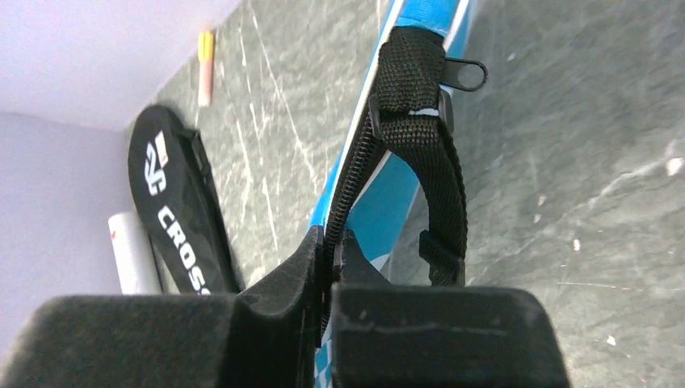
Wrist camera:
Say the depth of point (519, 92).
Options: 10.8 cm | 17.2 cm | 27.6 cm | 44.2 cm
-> 27.6 cm
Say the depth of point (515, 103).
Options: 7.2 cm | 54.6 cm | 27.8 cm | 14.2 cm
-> 27.8 cm
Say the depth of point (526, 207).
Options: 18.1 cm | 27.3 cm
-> 27.3 cm
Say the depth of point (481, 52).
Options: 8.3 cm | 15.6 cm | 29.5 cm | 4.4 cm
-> 29.5 cm
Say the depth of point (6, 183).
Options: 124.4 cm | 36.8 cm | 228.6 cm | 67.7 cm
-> 67.7 cm
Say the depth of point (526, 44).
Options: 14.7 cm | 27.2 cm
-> 27.2 cm
